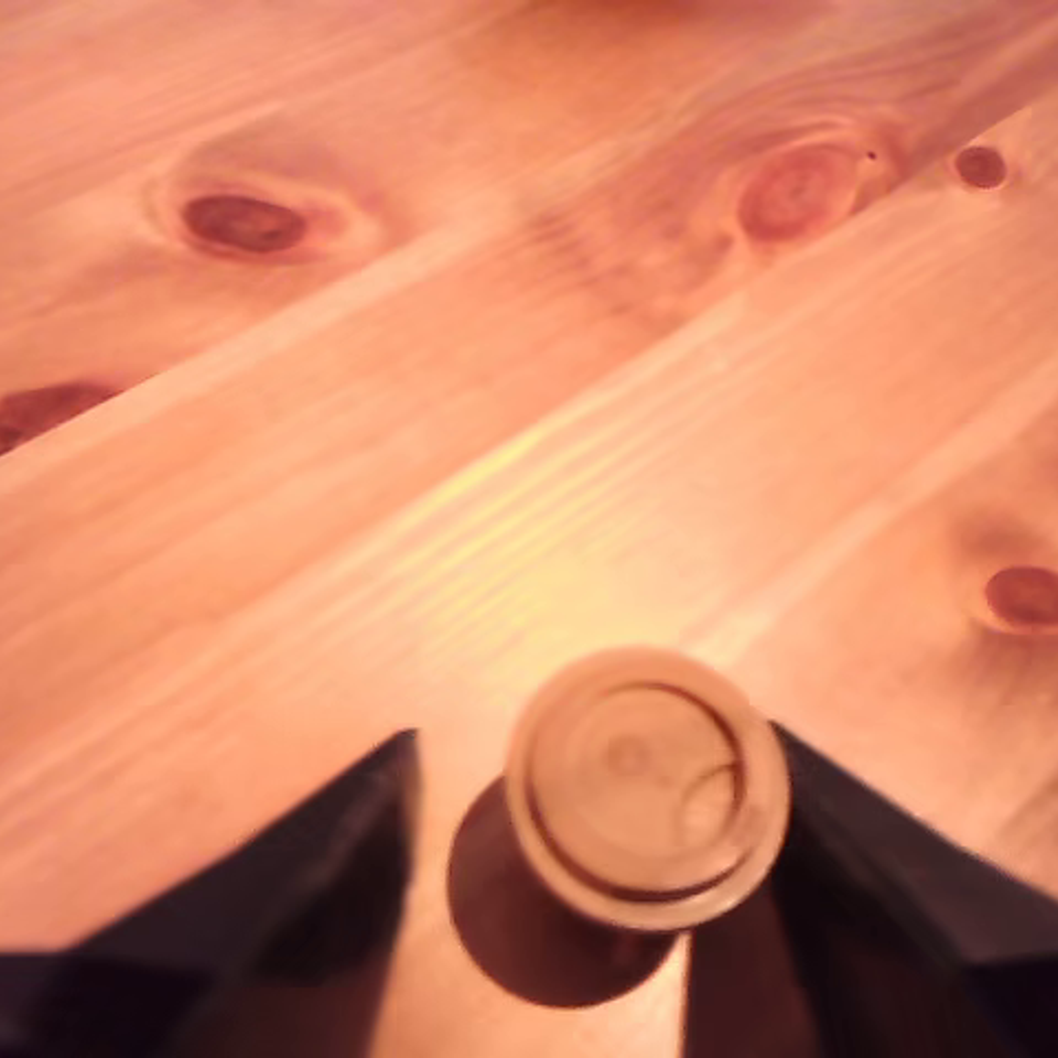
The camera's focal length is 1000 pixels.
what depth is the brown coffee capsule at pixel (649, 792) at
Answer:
10.5 cm
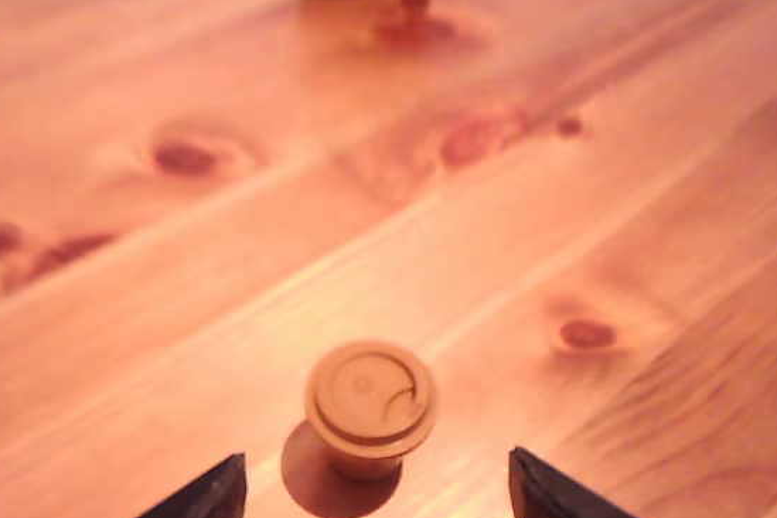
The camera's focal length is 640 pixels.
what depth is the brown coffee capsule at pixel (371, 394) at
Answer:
14.5 cm
